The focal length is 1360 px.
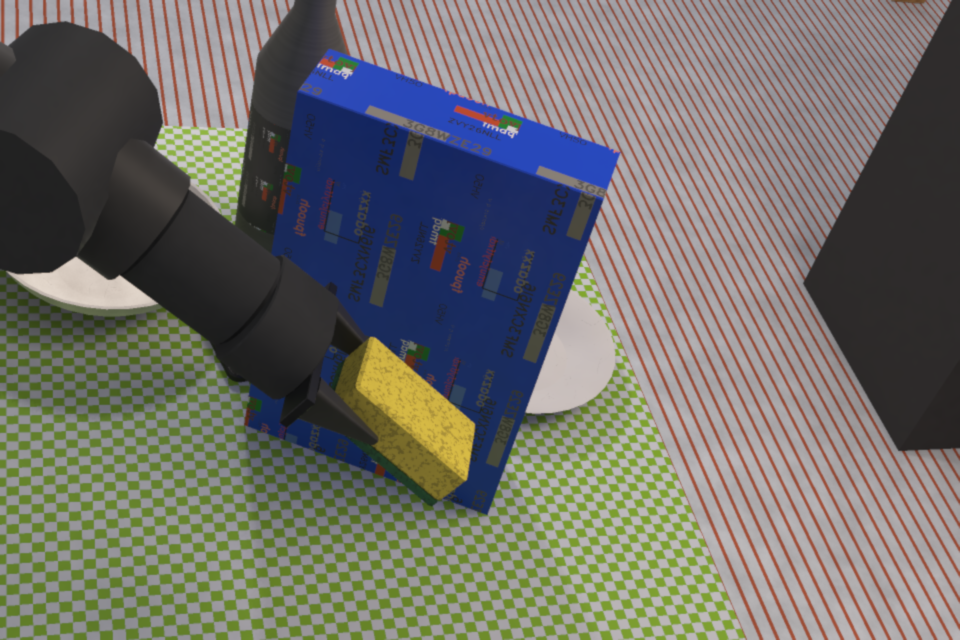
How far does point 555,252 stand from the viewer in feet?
2.800

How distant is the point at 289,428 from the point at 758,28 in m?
2.417

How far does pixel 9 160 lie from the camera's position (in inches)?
25.86

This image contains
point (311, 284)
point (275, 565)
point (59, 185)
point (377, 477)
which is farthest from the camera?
point (377, 477)

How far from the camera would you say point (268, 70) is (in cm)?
104.7

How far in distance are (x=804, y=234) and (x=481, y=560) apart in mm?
1775

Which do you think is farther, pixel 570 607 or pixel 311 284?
pixel 570 607

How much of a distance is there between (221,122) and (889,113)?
1.498 metres

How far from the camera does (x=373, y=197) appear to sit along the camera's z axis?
0.865 meters

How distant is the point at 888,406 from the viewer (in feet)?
7.410

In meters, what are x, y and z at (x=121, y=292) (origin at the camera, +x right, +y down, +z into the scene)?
(-0.292, -0.022, 1.104)

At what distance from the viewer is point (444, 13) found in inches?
114.51

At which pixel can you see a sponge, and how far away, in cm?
(406, 422), 78.2 cm

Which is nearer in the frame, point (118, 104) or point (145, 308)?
point (118, 104)

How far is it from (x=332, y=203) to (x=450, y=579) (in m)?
0.291

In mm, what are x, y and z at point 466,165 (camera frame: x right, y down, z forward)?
(-8, -94, 830)

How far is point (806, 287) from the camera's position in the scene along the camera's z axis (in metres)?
2.491

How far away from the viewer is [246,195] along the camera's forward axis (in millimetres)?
1132
